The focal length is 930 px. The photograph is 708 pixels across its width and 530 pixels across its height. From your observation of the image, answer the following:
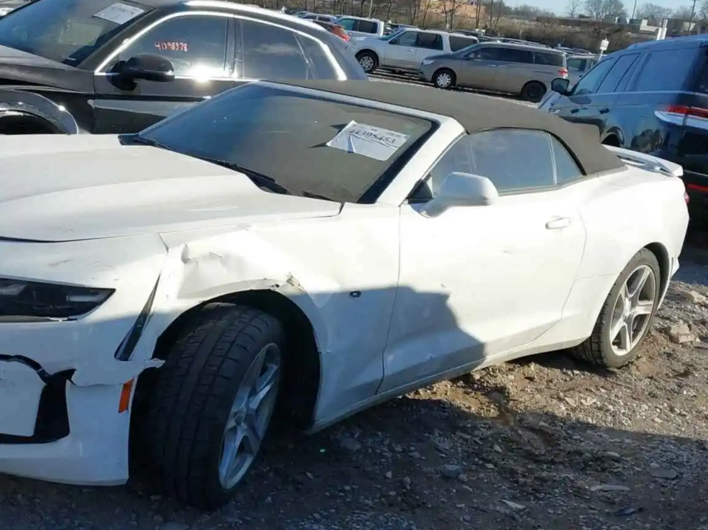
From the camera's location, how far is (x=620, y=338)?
5.64 meters

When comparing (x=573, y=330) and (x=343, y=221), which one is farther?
(x=573, y=330)

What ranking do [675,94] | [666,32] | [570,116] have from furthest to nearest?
[666,32]
[570,116]
[675,94]

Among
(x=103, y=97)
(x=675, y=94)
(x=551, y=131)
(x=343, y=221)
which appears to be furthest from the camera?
(x=675, y=94)

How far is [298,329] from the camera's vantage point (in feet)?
11.5

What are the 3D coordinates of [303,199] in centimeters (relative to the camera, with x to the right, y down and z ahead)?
(-21, -27, 376)

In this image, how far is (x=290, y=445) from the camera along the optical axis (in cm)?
401

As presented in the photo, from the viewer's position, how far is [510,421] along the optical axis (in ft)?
15.5

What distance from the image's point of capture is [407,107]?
4.53 metres

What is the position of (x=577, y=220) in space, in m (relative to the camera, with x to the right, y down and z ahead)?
(1.14, -0.23, 4.91)

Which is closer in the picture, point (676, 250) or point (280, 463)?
point (280, 463)

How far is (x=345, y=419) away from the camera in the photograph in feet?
13.8

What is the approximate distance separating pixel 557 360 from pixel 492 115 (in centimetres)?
170

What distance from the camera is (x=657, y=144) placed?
8.49m

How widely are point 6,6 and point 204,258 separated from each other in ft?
52.6

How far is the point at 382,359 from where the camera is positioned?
12.6 feet

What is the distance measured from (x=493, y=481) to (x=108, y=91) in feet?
12.3

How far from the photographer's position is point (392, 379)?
13.0 ft

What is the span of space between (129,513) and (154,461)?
296 millimetres

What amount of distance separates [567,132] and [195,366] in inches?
117

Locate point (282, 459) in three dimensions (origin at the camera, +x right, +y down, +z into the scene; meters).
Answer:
(-0.30, 0.81, 3.88)

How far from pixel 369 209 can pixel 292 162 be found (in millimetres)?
508

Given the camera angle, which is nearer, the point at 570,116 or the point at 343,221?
the point at 343,221
